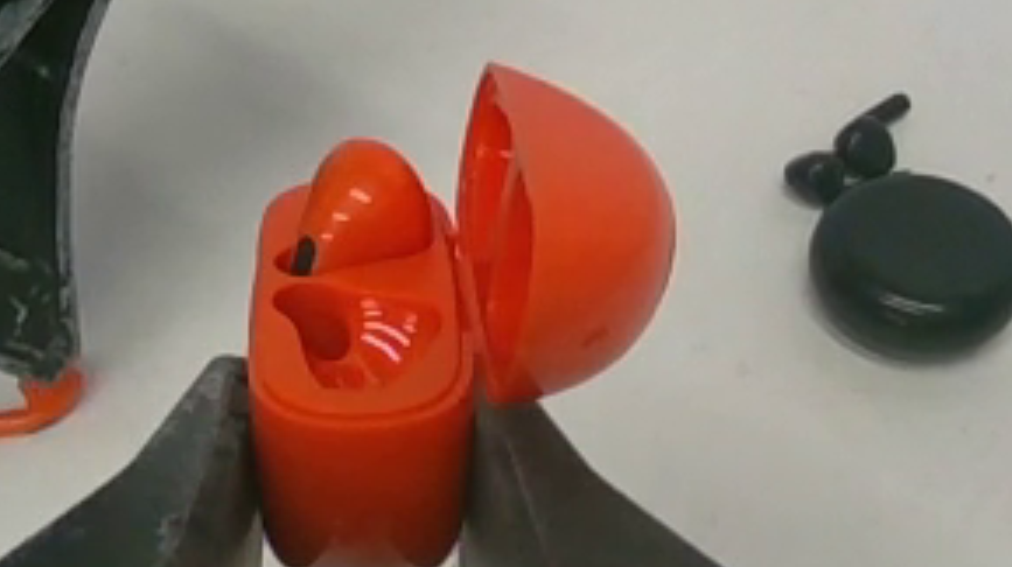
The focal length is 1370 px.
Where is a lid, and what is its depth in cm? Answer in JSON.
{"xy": [565, 218], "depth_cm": 11.6}
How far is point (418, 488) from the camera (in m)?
0.12
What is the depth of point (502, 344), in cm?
12.0
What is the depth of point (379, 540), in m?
0.12
